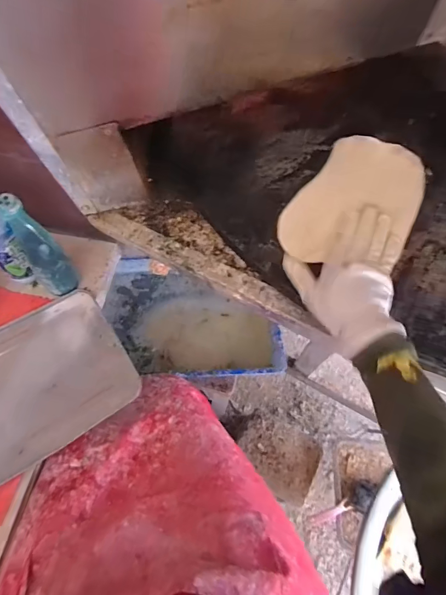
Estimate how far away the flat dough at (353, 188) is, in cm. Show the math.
Edges: (284, 208), (420, 207)
Physical size: about 18.1 cm
Size in pixels = sqrt((420 - 284)^2 + (208 - 207)^2) = 136 px
Focal length: about 370 px
Depth = focal length * physical size / size in pixels = 370 * 18.1 / 136 = 49.2 cm
